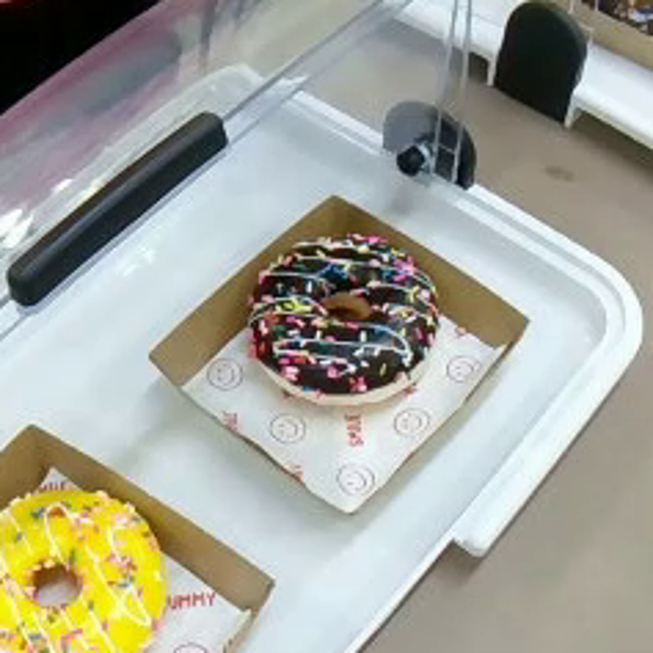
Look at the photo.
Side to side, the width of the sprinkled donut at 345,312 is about 3.6 inches.
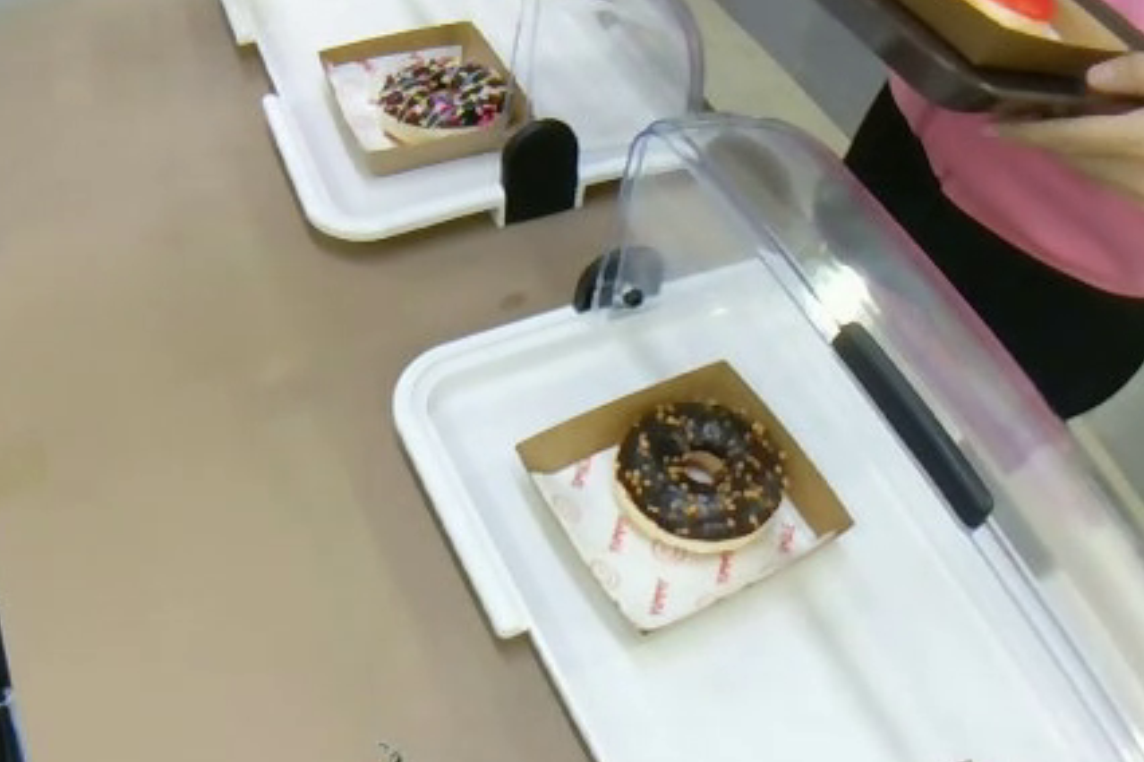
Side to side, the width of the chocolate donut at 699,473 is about 3.6 inches.
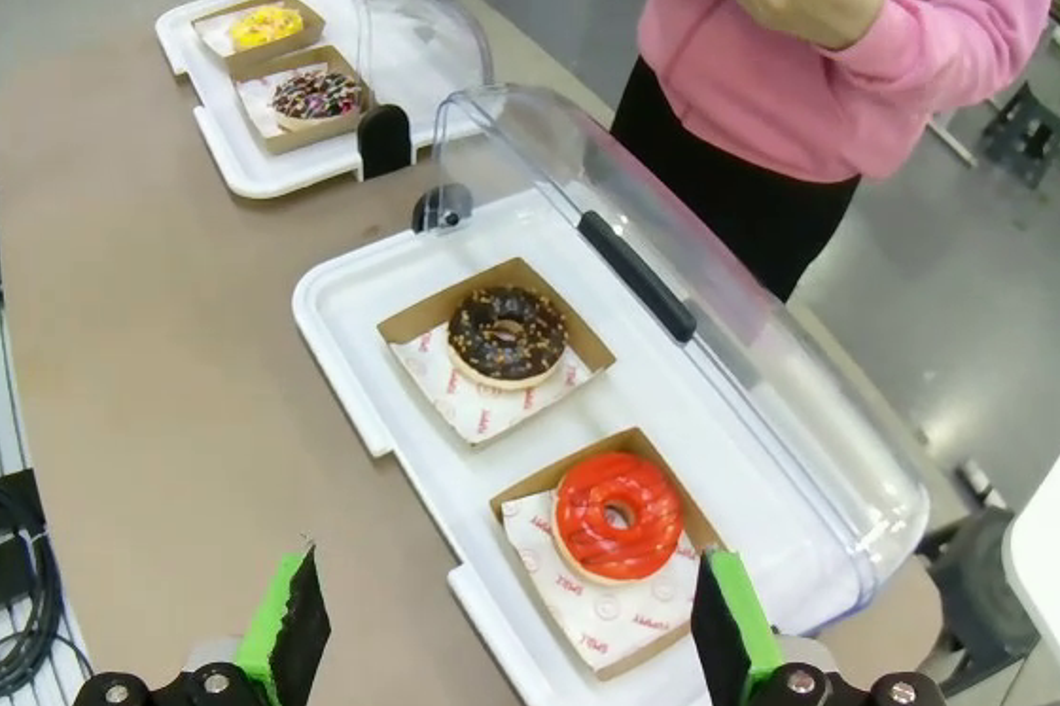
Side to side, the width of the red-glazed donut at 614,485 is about 3.4 inches.
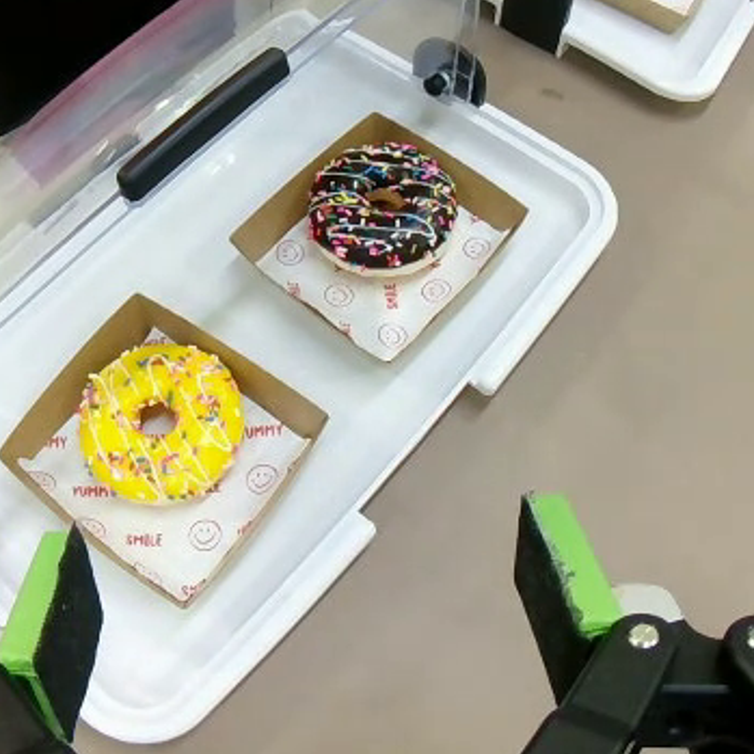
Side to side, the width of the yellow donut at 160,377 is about 3.6 inches.
